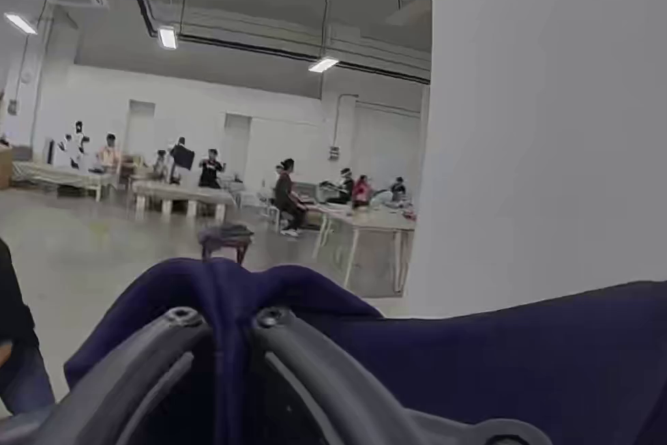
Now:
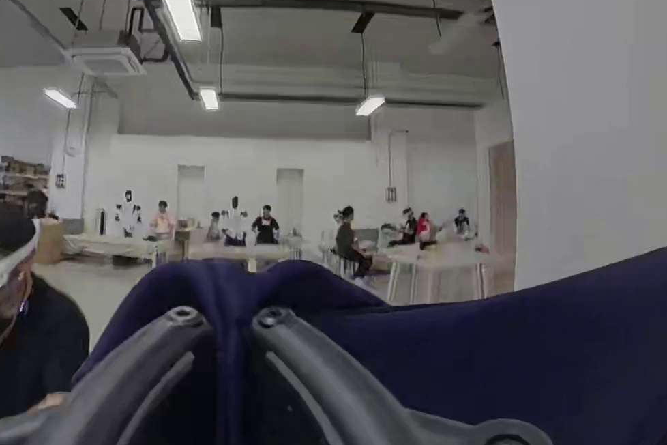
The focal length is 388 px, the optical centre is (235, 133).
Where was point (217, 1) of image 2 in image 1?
out of view
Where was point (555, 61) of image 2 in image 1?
[473, 54]
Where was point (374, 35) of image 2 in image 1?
out of view
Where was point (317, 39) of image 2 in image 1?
out of view
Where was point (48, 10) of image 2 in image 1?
out of view
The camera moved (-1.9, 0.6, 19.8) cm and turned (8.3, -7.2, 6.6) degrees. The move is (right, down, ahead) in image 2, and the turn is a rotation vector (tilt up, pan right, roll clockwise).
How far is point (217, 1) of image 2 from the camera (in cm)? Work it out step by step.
Match in image 1: out of view, so can't triangulate
Estimated depth ≈ 440.4 cm
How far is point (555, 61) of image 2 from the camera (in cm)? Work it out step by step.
Match in image 1: (473, 54)
Lens distortion: too large to triangulate
Estimated depth ≈ 88.5 cm
